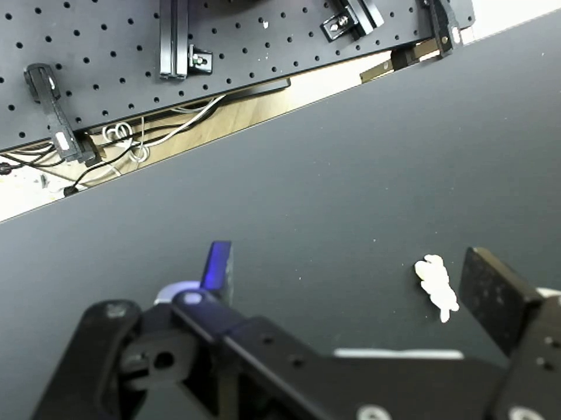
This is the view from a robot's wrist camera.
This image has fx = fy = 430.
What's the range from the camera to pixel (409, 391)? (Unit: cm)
8.7 cm
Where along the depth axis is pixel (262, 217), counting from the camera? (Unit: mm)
560 mm
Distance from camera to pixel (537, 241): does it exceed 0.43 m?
Yes
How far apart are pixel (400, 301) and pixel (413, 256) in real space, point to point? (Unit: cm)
7.0 cm
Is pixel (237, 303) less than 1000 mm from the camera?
Yes
